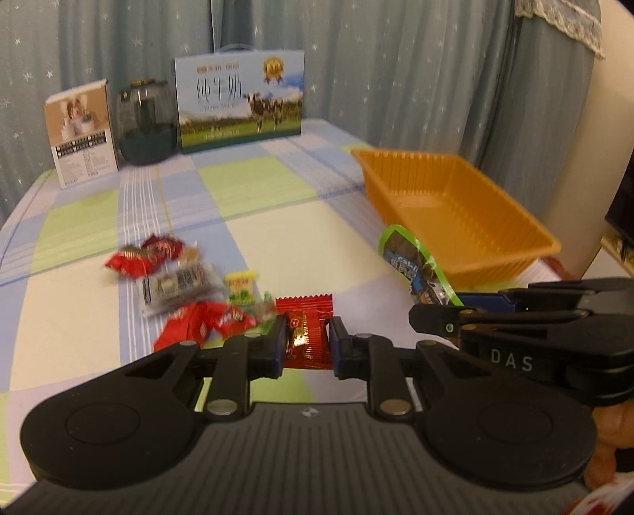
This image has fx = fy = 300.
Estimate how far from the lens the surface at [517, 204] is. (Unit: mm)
Approximately 340 mm.
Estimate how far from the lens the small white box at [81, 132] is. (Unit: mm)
Approximately 399 mm.
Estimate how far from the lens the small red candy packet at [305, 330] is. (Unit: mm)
Approximately 140 mm.
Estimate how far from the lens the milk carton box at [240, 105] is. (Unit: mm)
Approximately 540 mm.
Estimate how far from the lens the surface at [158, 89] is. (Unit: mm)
Approximately 444 mm.
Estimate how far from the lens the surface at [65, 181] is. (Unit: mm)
Approximately 424 mm.
